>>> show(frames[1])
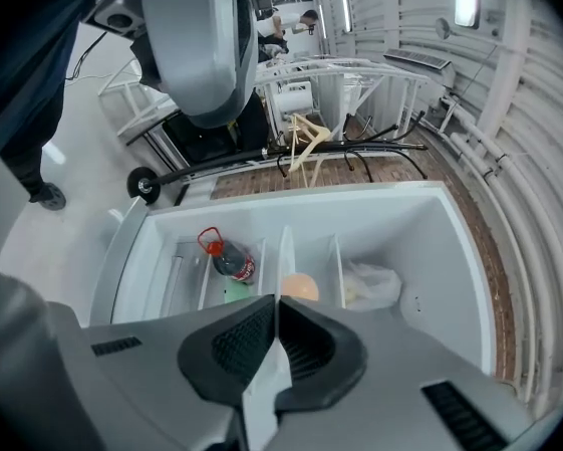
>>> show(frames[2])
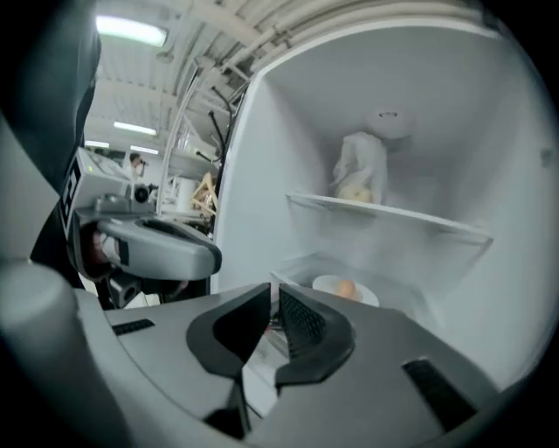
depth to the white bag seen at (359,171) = 288mm.
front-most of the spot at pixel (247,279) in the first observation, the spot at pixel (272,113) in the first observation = The spot at pixel (247,279) in the first observation.
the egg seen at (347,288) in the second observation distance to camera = 239mm.
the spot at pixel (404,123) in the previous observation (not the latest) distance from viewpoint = 908mm.
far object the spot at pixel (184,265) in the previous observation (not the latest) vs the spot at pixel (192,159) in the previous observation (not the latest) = The spot at pixel (192,159) in the previous observation (not the latest).
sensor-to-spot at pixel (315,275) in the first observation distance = 614mm.
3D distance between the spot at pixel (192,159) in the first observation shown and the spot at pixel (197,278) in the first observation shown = 1093mm.
